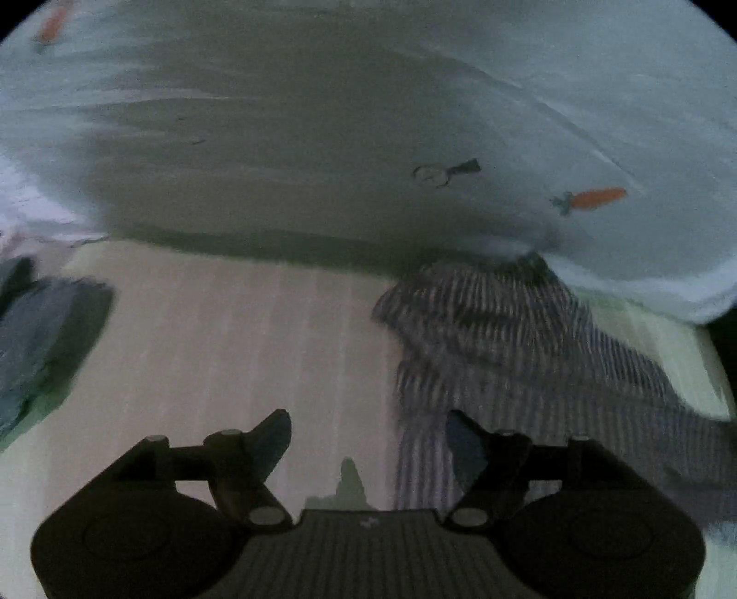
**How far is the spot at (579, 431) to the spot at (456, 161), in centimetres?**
It comes to 24.3 centimetres.

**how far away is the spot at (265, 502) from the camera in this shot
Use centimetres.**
Depth: 6.3 centimetres.

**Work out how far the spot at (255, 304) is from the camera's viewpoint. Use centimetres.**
Looks like 31.7 centimetres.

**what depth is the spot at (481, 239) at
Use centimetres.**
It's 32.3 centimetres away.

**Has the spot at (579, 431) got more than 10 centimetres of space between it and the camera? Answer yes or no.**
Yes.

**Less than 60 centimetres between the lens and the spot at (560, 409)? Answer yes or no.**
Yes.

